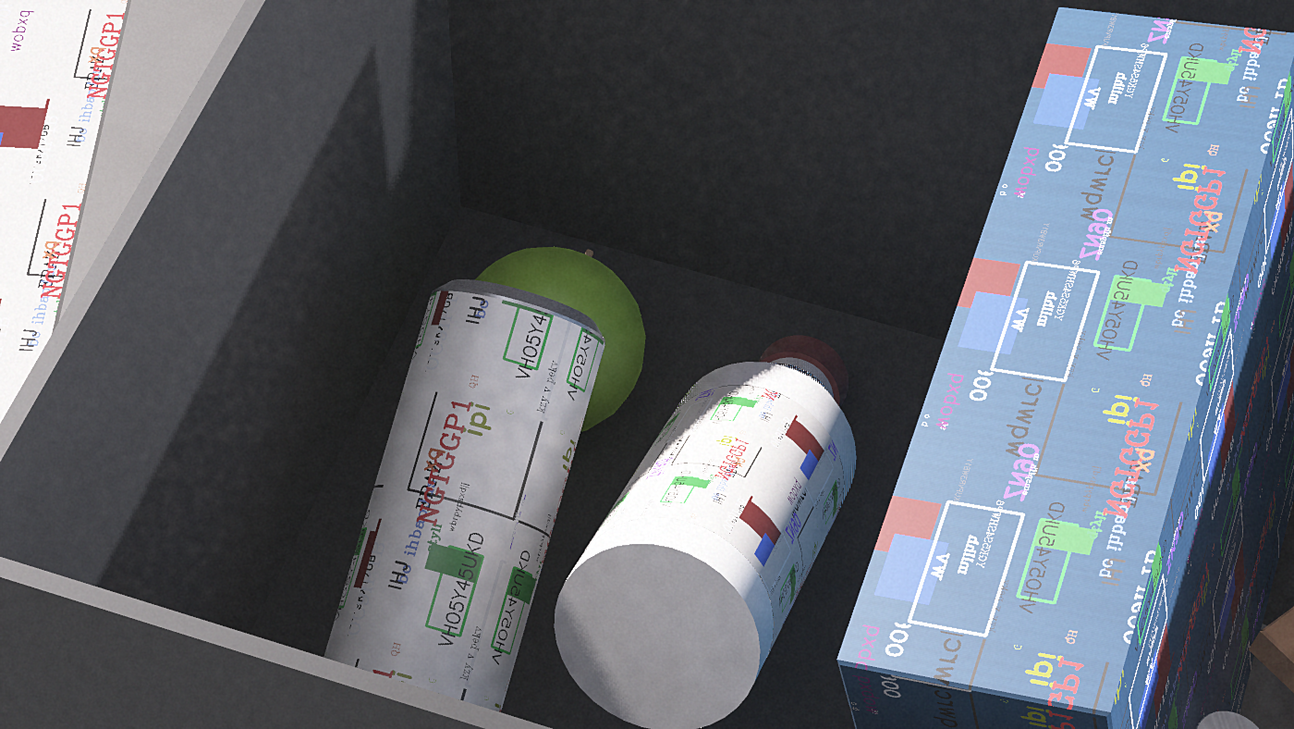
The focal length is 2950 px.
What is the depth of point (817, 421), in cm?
86.9
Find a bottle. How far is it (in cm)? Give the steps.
Position in the image: (711, 540)
Endpoints: (628, 483), (808, 573)
Apparent span = sqrt((808 - 628)**2 + (573 - 483)**2) = 201 px
True span ~ 5.7 cm
Distance = focal length * true span / apparent span = 2950 * 5.7 / 201 = 83.7 cm
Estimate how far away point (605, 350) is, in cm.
90.6
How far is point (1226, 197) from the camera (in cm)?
73.4
